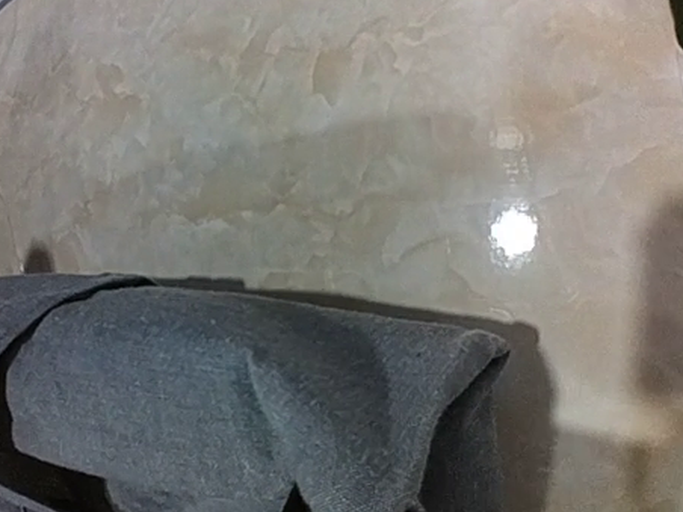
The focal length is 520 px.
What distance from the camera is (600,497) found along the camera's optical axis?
0.423 ft

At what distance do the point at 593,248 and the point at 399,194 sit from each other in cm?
6.2

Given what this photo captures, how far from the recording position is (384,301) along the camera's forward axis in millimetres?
163

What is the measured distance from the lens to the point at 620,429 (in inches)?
5.02

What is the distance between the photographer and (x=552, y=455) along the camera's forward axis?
0.449 feet

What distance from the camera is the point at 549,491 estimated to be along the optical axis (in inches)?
5.37

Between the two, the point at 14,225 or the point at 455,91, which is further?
the point at 14,225

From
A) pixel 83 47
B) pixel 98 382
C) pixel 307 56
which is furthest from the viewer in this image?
pixel 83 47

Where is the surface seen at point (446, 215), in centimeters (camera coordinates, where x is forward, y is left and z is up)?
(15.3, -3.2, 1.2)

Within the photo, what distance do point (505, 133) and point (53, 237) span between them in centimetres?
23.7

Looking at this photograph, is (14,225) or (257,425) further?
(14,225)

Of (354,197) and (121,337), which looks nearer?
(121,337)

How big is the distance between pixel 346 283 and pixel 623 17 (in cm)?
12.1

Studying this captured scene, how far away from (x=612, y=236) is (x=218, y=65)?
0.160m

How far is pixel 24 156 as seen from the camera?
276 mm

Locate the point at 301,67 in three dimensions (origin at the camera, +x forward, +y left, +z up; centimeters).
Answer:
(17.8, 1.4, 6.8)

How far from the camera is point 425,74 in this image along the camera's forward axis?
0.512 ft

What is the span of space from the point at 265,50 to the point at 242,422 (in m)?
0.139

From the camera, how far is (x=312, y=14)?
176 mm

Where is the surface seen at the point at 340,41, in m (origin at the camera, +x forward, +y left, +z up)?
(0.170, 0.000, 0.075)

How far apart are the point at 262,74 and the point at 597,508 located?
0.189 meters

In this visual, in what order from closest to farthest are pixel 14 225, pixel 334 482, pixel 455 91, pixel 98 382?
pixel 334 482 → pixel 98 382 → pixel 455 91 → pixel 14 225

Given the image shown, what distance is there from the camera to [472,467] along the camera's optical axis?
134 millimetres
